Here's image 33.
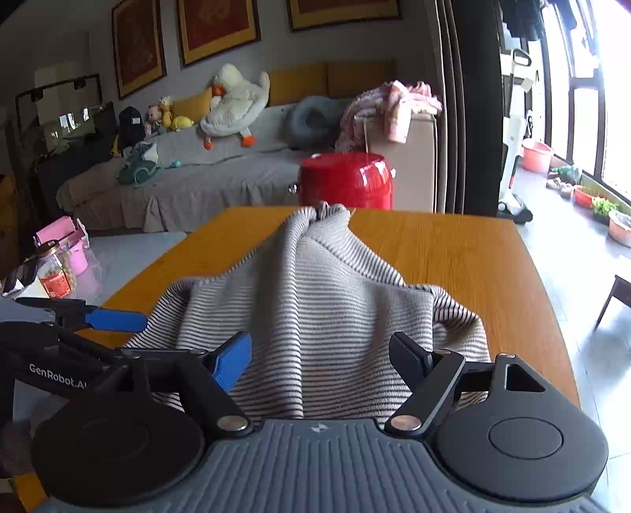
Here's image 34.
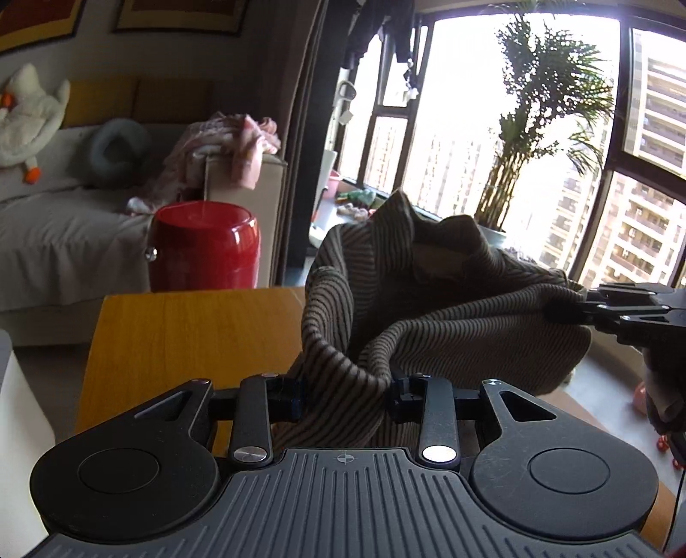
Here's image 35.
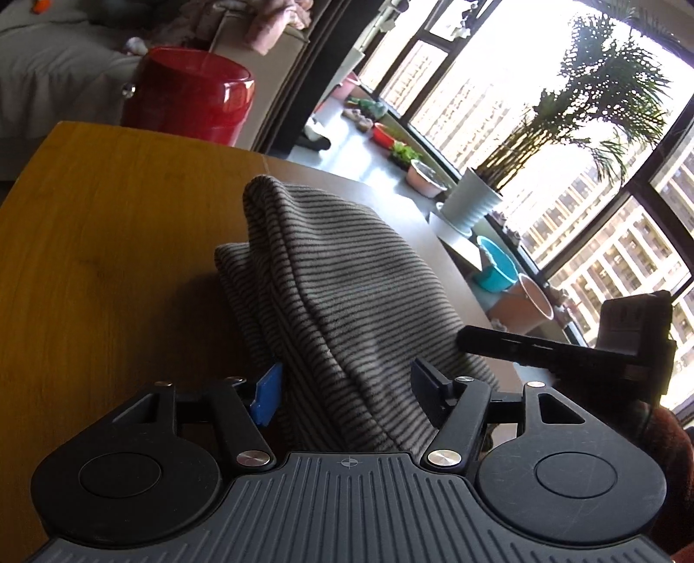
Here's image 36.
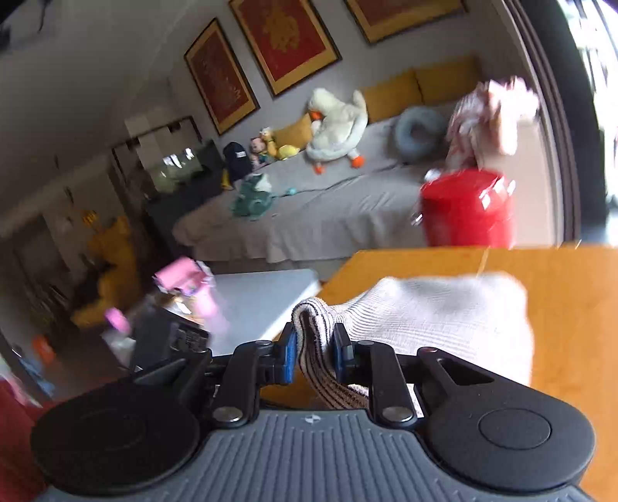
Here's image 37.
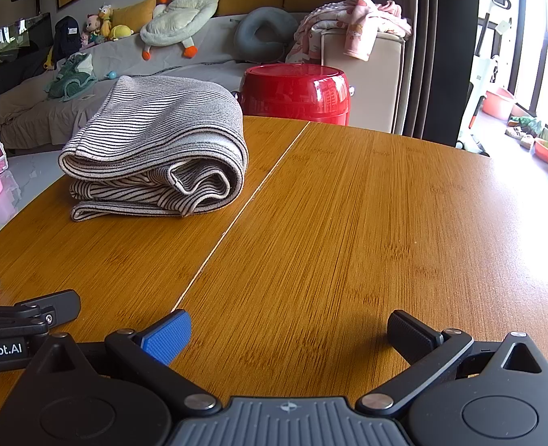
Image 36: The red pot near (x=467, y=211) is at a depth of 0.57 m.
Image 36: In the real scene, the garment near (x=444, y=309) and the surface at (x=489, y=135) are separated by 0.76 m, point to point.
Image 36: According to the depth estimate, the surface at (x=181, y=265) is 1.17 m from the camera.
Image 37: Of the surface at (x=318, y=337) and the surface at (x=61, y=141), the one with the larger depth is the surface at (x=61, y=141).
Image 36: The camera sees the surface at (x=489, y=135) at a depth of 0.69 m.
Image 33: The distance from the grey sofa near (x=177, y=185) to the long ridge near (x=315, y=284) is 1.37 m.
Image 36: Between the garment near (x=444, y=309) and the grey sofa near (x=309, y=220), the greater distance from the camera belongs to the grey sofa.
